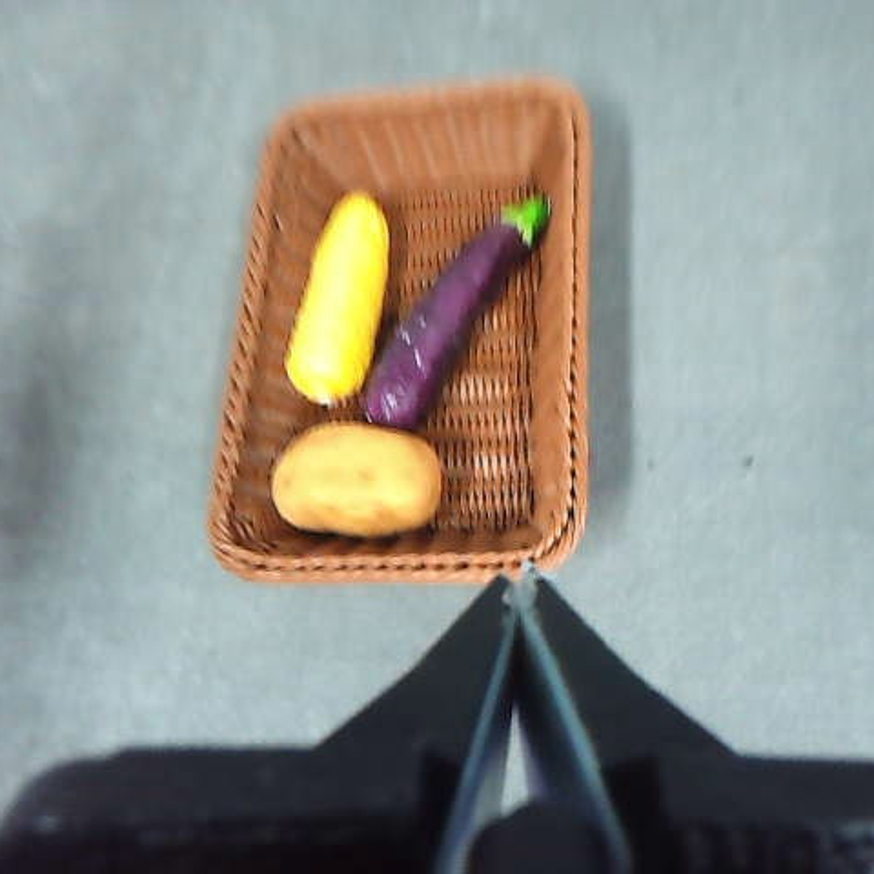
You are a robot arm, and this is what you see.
If both were moved onto an empty tray, which would take up less of its surface, the basket at 443,155 or the tan potato?
The tan potato.
The left gripper takes the basket at 443,155 and the right gripper takes the tan potato, both held across their width. Which gripper is closed further, right arm or left arm?
Right arm.
